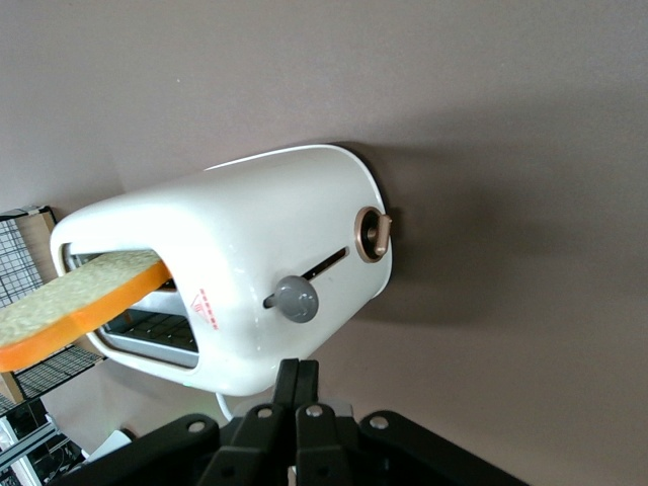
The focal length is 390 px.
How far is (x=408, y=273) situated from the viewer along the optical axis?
0.318 metres

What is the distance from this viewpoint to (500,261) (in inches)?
10.75

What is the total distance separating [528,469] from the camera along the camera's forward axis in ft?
1.044

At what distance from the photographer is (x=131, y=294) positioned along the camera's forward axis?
0.227 metres

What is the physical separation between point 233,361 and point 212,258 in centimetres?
5.9

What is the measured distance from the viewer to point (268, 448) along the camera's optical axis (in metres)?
0.095

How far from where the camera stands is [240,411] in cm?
11.7

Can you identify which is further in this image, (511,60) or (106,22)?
(106,22)

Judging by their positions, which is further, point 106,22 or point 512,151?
point 106,22

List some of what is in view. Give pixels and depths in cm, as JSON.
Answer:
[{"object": "small red logo", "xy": [209, 308], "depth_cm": 20.0}, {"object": "toaster", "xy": [232, 273], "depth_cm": 19.0}]

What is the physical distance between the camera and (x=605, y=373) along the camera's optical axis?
0.259 m

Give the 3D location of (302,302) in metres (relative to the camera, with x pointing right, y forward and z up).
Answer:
(-0.013, 0.188, -0.028)

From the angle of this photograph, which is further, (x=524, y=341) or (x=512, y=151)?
(x=524, y=341)

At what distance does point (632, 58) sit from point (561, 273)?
0.128m

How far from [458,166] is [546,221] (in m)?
0.066

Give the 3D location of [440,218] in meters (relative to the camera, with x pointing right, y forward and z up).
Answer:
(0.083, 0.286, 0.019)

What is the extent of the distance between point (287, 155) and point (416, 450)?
0.738 feet

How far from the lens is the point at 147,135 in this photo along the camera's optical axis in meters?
0.446
